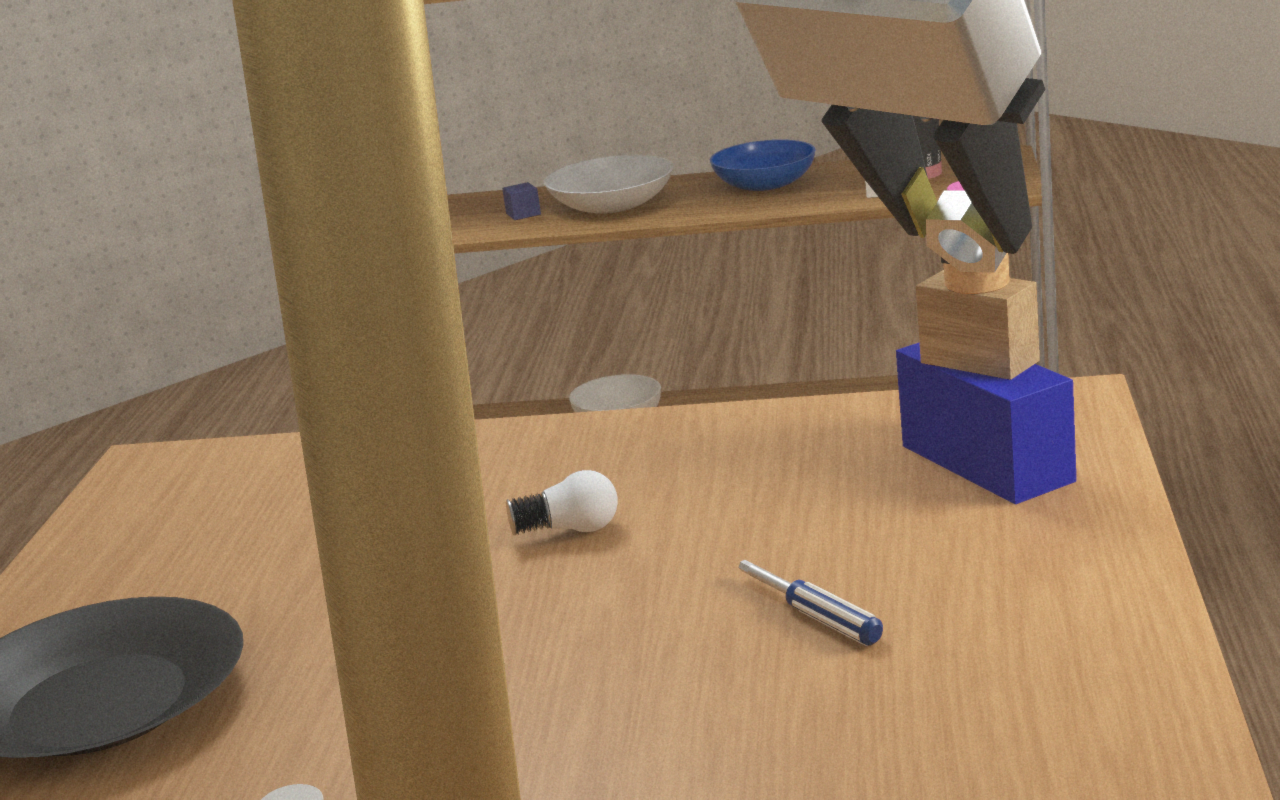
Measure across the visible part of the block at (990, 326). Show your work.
Physical size ≈ 8.0 cm
Endpoints: (918, 318), (1038, 332)
Apparent size = √((1038 - 918)² + (332 - 318)²) = 121 px
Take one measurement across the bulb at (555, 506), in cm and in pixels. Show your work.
Physical size ≈ 7.3 cm
Endpoints: (508, 516), (616, 495)
Apparent size = √((616 - 508)² + (516 - 495)²) = 110 px
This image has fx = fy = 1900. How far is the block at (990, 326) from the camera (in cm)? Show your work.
Depth = focal length × physical size / apparent size = 1900 × 8.0 / 121 = 125.6 cm
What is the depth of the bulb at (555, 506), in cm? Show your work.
Depth = focal length × physical size / apparent size = 1900 × 7.3 / 110 = 126.1 cm
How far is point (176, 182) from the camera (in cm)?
369.8
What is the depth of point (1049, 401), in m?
1.231
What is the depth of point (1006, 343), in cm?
123.8
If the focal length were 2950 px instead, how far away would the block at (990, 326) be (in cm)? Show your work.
Depth = focal length × physical size / apparent size = 2950 × 8.0 / 121 = 195.0 cm
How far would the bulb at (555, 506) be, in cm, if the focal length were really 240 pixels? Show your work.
Depth = focal length × physical size / apparent size = 240 × 7.3 / 110 = 15.9 cm
